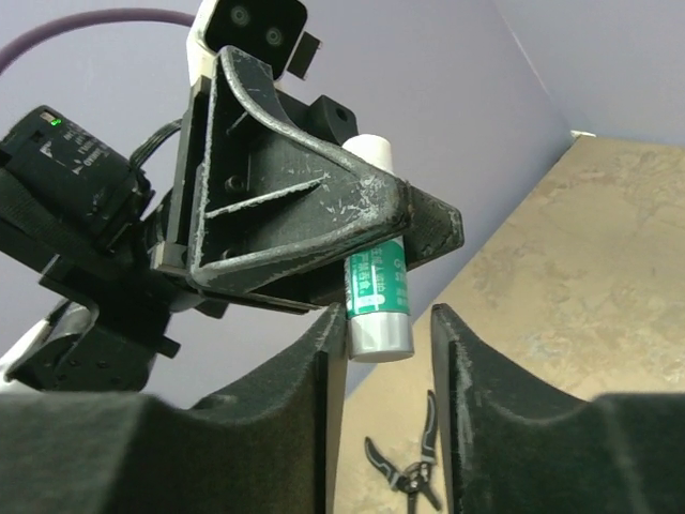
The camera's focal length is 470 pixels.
Operator: How far does the camera sit from the spot at pixel (513, 174)? Tell me briefly.
Robot: Looks like 79.2 cm.
Operator: Pick the farther one: the spot at pixel (352, 273) or the spot at pixel (344, 437). Tell me briefly.
Robot: The farther one is the spot at pixel (344, 437).
Operator: Camera-to-spot at pixel (54, 301) range? Tell me briefly.
Robot: About 64.6 cm.
Operator: depth from camera for the spot at pixel (243, 43)
Tell me briefly.
Robot: It's roughly 23.0 cm from the lens.
Operator: Note to self: check how much farther the spot at pixel (215, 127) is from the camera than the spot at pixel (318, 209). Tell me briefly.
Robot: It's 3.8 cm farther away.
Operator: The spot at pixel (54, 301) from the spot at pixel (243, 43), distance? Tell me briefly.
Robot: I get 55.3 cm.
Operator: Roughly how far is the spot at pixel (344, 437) from the spot at pixel (352, 273) in the actual scene? Tell me briefly.
Robot: Somewhere around 65.0 cm.
